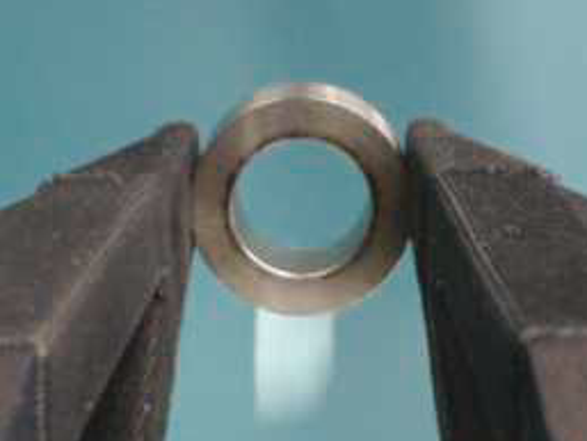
Is the distance from the camera to the washer located at (215, 215) smaller than the distance from the camera to the point at (327, 234)? Answer yes or no. yes
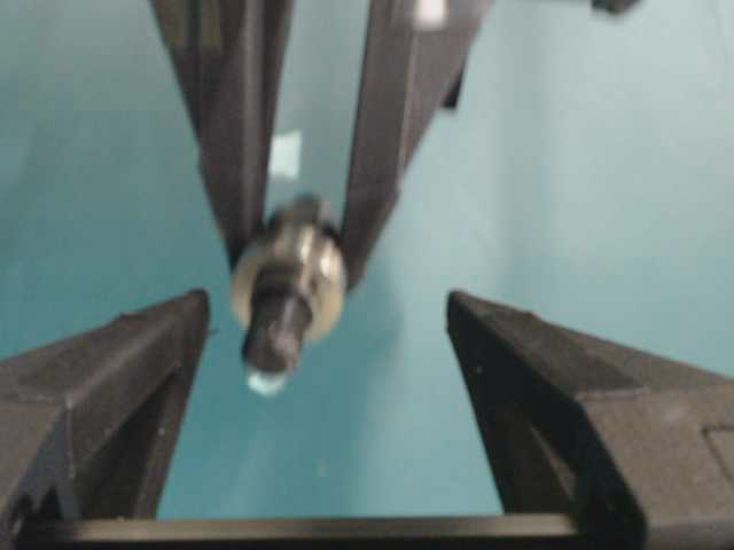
Is the distance from the camera to the point at (101, 142) smaller than the distance from the camera to the washer located at (325, 276)? Answer yes or no. no
